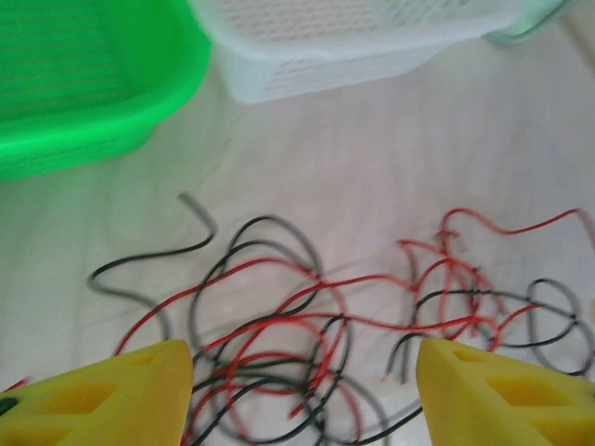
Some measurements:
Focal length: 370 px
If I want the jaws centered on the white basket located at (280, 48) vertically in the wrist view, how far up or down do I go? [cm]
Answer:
7.1 up
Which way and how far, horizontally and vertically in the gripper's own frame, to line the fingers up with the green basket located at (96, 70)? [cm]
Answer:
15.5 left and 5.7 up
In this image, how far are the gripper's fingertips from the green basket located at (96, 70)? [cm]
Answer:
27.8
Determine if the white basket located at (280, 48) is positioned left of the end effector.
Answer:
yes
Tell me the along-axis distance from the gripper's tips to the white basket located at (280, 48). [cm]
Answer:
15.6
